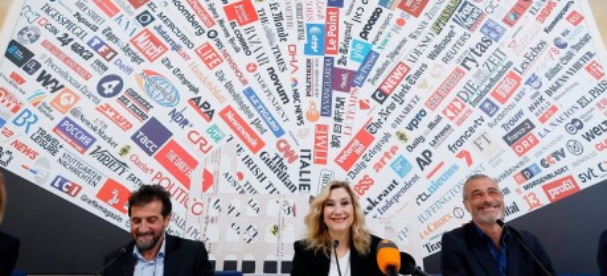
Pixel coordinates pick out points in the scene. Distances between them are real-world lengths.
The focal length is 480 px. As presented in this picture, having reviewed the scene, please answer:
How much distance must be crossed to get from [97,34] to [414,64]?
73.6 inches

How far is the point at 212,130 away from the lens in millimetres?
2655

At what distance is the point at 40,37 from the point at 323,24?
5.40 feet

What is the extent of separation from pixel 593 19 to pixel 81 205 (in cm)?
320

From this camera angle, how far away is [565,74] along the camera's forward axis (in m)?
2.87

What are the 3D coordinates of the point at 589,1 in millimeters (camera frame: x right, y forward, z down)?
(1971, 3351, -938)

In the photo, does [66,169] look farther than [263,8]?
No

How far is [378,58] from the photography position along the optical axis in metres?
2.89

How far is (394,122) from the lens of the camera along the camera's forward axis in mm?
2728

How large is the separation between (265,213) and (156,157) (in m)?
0.65

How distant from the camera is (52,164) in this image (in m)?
2.50

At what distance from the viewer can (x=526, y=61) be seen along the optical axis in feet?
9.53

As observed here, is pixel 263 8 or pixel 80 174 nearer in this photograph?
pixel 80 174

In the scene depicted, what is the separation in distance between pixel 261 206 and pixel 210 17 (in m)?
1.21

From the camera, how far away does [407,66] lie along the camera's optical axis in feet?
9.43

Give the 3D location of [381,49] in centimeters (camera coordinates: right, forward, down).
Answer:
(47, 291, -53)

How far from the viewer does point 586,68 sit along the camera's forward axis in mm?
2899

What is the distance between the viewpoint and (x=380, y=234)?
247 centimetres

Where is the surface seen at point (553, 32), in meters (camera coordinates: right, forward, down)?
(1.55, 3.00, -0.65)

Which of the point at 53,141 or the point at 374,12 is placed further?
the point at 374,12

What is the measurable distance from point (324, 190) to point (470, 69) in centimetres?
133
